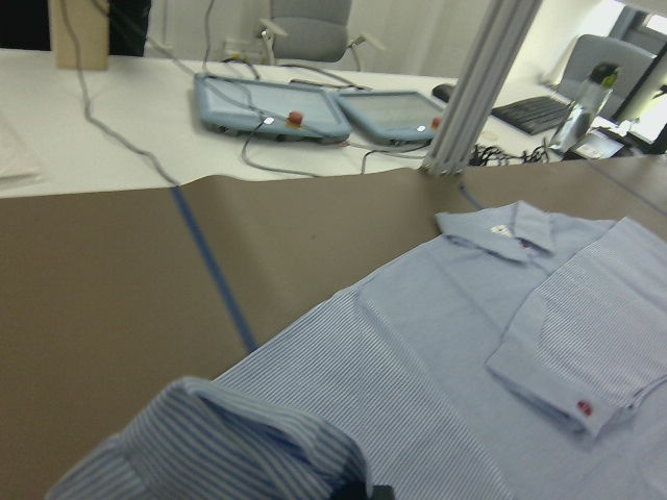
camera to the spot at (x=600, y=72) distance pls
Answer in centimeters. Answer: 110.4 centimeters
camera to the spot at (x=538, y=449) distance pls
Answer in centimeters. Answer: 41.3 centimeters
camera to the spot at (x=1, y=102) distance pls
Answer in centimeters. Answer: 85.8 centimeters
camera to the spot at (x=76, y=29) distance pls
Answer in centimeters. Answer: 95.6 centimeters
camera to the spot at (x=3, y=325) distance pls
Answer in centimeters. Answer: 36.6 centimeters
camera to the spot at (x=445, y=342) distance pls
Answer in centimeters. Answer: 50.3 centimeters
